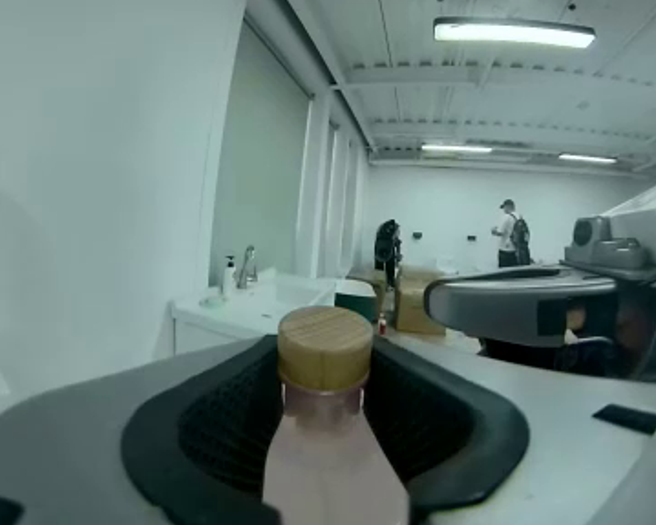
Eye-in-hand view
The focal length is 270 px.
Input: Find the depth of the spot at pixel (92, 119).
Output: 61.3 cm.
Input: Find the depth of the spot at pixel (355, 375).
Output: 9.0 cm.
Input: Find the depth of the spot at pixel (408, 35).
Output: 184.7 cm.
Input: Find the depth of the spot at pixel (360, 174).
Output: 449.2 cm.
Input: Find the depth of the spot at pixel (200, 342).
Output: 111.0 cm.
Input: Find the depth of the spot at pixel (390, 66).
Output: 239.1 cm.
